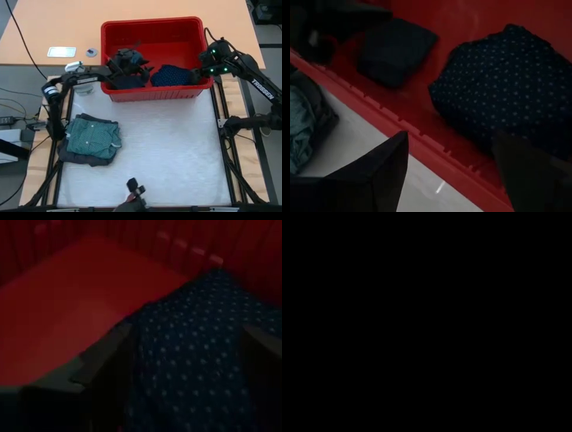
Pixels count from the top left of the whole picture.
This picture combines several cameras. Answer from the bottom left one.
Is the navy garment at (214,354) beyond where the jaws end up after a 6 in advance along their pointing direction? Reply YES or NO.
NO

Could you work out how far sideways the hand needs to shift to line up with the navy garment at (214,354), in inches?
1.4 in to the right to line up with the navy garment at (214,354).

